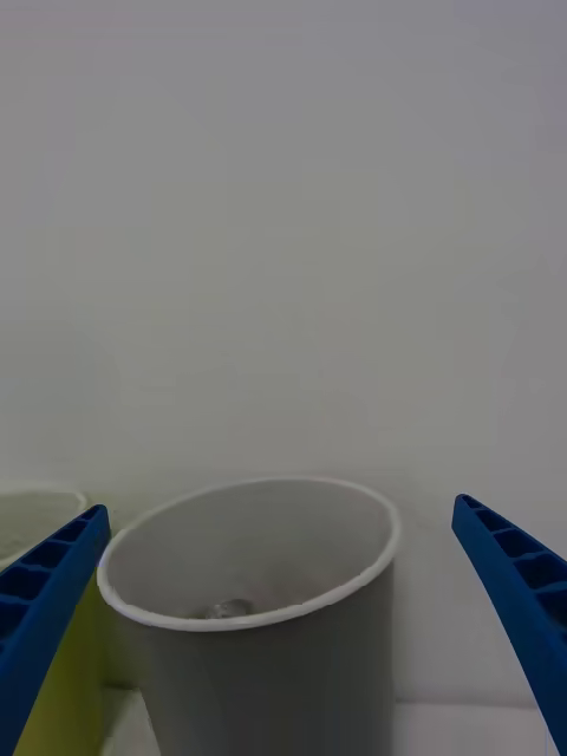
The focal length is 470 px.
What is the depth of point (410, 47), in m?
0.338
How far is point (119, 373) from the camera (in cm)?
43.4
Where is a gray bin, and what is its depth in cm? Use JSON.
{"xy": [318, 575], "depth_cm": 40.8}
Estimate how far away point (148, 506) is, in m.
0.461
